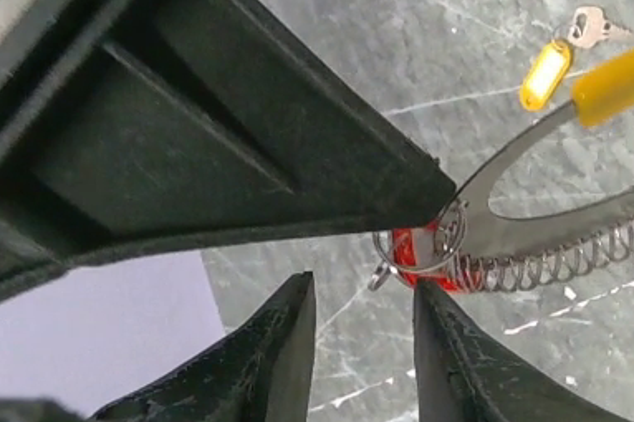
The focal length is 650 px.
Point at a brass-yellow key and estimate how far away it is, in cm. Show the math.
Position in the image: (550, 73)
Edges: (523, 108), (567, 42)
Apparent span = √((567 - 523)² + (108 - 42)²) = 79 px
Real span ≈ 5.0 cm
Distance = focal length · real span / apparent span = 650 · 5.0 / 79 = 41.1 cm
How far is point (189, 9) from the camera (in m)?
0.127
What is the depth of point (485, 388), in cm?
8.3
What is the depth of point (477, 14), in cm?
45.1
